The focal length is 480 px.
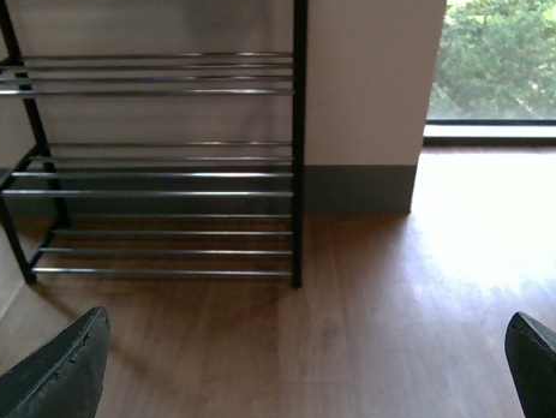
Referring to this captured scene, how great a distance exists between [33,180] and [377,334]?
75.1cm

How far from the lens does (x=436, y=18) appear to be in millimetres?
821

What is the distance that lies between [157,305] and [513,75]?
1114 mm

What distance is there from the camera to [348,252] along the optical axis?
3.001ft

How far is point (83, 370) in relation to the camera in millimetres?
84

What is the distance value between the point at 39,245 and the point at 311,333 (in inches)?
22.16

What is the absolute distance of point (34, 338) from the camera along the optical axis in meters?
0.742

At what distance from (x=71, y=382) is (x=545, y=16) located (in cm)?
144.4

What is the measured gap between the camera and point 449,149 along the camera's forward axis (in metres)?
1.264

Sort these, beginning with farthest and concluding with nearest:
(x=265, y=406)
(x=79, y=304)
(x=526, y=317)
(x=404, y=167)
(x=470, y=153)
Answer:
(x=470, y=153)
(x=404, y=167)
(x=79, y=304)
(x=265, y=406)
(x=526, y=317)

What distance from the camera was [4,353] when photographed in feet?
2.345

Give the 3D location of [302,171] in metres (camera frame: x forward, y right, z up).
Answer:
(0.769, 0.038, 0.060)

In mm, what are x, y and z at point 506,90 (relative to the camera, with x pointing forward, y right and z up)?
(1330, 630, 327)

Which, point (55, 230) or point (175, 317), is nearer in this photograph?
point (175, 317)

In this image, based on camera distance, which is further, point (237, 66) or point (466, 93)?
point (466, 93)

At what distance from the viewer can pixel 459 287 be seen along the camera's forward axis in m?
0.833

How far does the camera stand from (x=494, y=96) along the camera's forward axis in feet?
4.385

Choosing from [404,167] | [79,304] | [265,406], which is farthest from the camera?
[404,167]

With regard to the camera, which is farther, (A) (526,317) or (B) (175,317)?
(B) (175,317)

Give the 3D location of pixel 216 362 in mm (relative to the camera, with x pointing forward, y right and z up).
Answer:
(706, -91, -228)

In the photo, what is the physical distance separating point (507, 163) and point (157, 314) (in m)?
0.928

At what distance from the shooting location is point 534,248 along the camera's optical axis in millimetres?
929

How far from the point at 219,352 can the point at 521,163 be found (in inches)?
36.06
